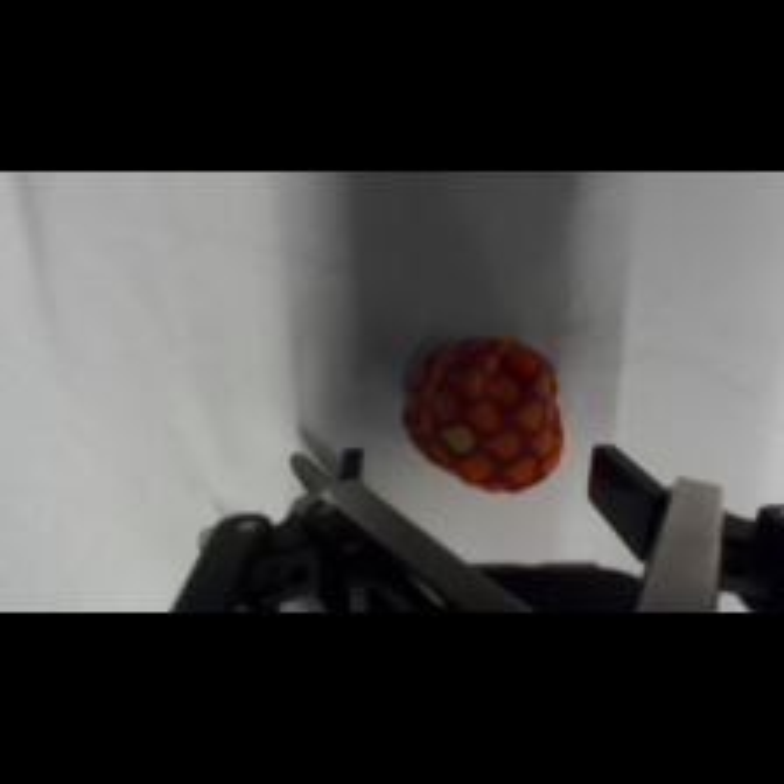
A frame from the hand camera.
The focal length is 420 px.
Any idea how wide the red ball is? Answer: Maybe 6.1 cm.
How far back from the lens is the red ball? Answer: Roughly 15.6 cm.
